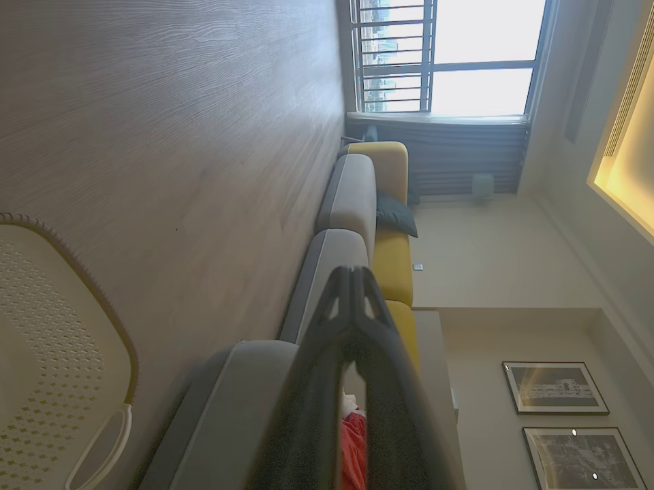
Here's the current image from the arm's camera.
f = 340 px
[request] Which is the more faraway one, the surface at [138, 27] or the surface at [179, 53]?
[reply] surface at [179, 53]
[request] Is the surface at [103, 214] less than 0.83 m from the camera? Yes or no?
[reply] yes
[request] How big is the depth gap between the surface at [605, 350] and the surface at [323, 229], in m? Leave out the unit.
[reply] 0.52
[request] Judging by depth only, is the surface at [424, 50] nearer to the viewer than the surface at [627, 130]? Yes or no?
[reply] no
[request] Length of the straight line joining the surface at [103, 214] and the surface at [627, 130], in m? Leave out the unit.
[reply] 4.08
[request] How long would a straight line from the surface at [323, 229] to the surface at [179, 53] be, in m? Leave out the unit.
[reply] 1.37
